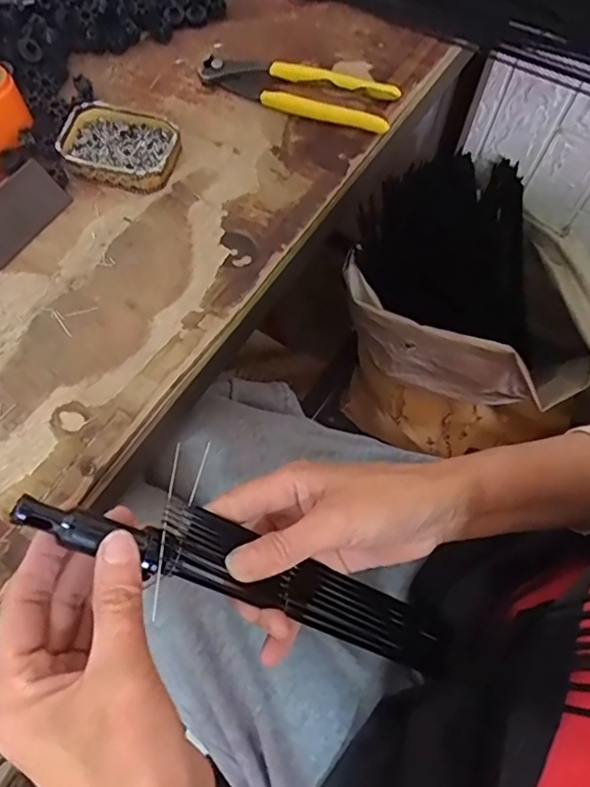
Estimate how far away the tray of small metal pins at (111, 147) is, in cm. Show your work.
Edges: (61, 131), (175, 162)
Physical span: about 9.3 cm
Apparent span = sqrt((175 - 61)^2 + (162 - 131)^2) = 118 px
Focal length: about 560 px
Depth = focal length * physical span / apparent span = 560 * 9.3 / 118 = 44.1 cm
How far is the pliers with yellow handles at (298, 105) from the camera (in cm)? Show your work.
Edges: (198, 76), (387, 120)
Physical span: about 16.1 cm
Apparent span = sqrt((387 - 198)^2 + (120 - 76)^2) = 194 px
Depth = focal length * physical span / apparent span = 560 * 16.1 / 194 = 46.5 cm
